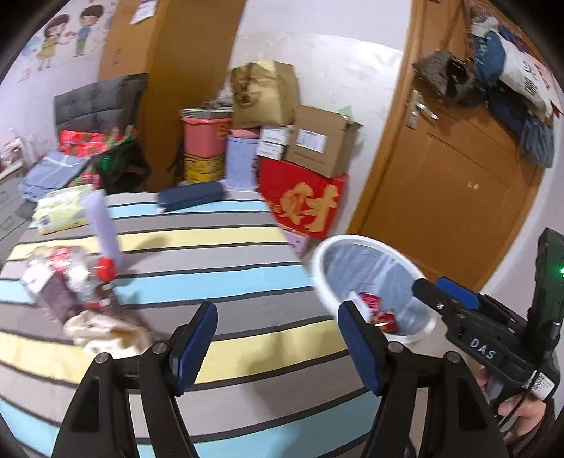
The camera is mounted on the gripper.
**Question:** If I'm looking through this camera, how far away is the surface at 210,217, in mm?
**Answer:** The surface at 210,217 is at a depth of 375 mm.

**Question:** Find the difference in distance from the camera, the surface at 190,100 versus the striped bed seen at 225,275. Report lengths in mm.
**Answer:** From the camera, the surface at 190,100 is more distant than the striped bed seen at 225,275 by 570 mm.

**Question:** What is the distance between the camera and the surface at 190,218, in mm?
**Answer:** The surface at 190,218 appears at a camera distance of 359 mm.

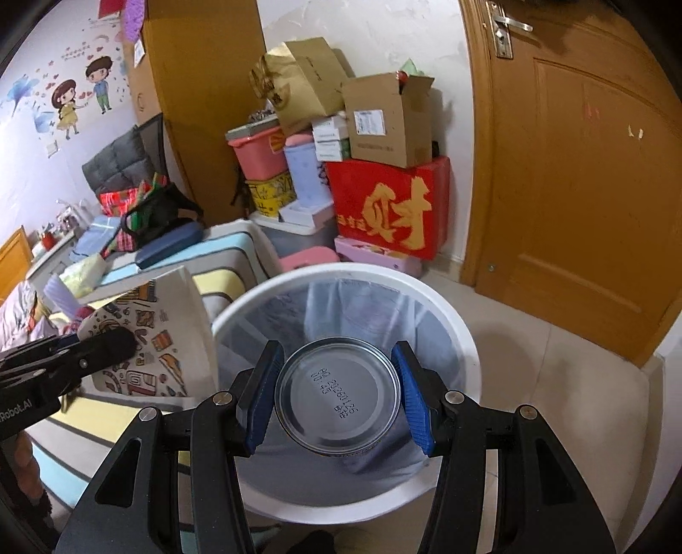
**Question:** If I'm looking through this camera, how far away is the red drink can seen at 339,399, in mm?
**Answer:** The red drink can seen at 339,399 is at a depth of 94 mm.

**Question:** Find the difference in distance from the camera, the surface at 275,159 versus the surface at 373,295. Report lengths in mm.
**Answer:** From the camera, the surface at 275,159 is more distant than the surface at 373,295 by 672 mm.

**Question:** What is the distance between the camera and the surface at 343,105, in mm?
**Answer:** The surface at 343,105 appears at a camera distance of 672 mm.

